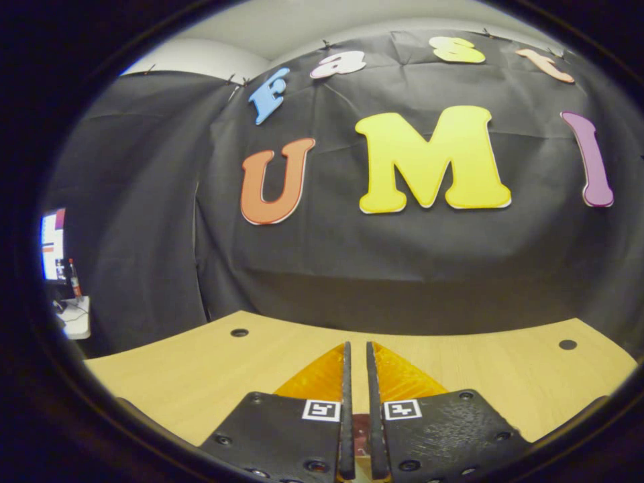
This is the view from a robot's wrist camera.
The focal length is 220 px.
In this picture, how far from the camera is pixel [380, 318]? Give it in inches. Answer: Roughly 20.3 inches.
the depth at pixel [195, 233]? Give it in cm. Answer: Roughly 92.0 centimetres.
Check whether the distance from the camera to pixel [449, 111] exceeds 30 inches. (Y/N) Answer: N.
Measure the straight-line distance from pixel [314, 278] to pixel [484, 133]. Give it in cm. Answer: Roughly 64.1 centimetres.
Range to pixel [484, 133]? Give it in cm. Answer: Roughly 35.3 centimetres.
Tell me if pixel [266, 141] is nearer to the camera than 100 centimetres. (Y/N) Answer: Y.
